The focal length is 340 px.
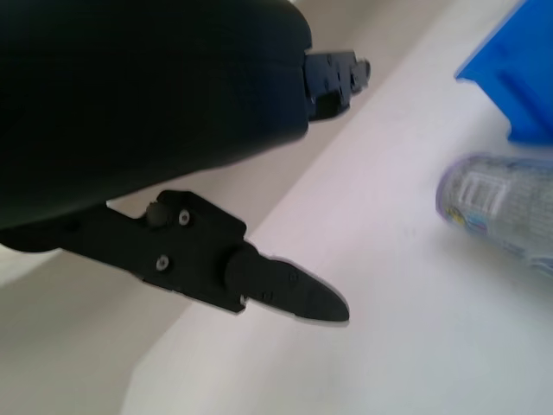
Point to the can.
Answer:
(506,203)

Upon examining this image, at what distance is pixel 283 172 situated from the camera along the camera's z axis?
1.738 feet
